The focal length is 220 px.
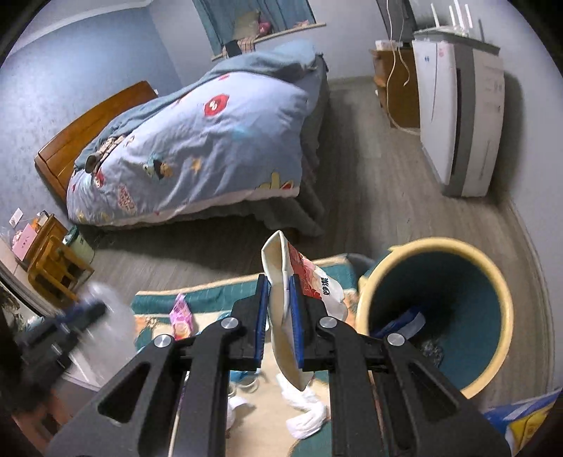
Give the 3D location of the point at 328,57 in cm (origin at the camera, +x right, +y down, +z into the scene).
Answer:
(63.9, -220.3, 205.0)

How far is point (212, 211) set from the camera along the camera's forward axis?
0.690m

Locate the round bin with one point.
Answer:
(493, 282)

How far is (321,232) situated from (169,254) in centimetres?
68.4

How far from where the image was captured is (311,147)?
27.85 inches

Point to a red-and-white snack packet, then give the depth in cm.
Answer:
[284,337], 10.9 cm

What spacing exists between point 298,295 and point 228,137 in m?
0.420

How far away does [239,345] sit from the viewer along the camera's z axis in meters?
0.069

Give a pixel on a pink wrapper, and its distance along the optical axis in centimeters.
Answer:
(181, 316), 35.7 centimeters

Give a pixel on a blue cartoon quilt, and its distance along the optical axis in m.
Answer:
[210, 148], 0.472 m

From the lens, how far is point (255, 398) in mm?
243

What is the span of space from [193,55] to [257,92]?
10.429 ft

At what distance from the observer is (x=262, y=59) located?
1.668ft

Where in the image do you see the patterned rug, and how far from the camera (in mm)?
[226,292], 386 mm

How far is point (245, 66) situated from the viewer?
0.524 metres

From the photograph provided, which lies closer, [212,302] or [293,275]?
[293,275]

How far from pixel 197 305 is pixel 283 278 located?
331mm

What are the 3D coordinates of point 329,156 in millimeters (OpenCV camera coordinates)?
(260, -380, 1040)

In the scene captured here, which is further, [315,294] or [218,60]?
[218,60]

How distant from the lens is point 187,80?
2596mm

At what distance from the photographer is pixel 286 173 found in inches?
16.69

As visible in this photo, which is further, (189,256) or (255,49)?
(255,49)
